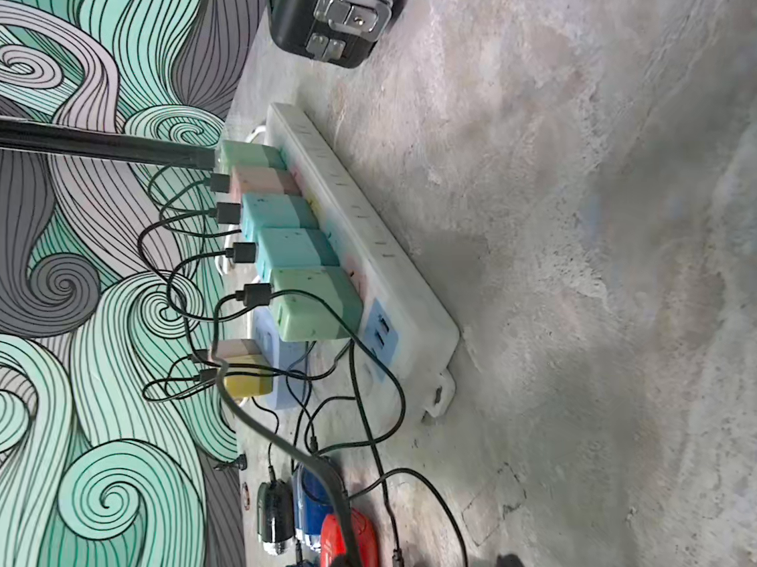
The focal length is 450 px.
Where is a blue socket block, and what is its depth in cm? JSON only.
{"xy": [291, 249], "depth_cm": 28.6}
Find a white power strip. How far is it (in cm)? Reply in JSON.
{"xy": [407, 323], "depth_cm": 23.5}
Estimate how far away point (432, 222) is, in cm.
25.9
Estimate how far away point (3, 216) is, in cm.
66.7
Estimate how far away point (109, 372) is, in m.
0.714
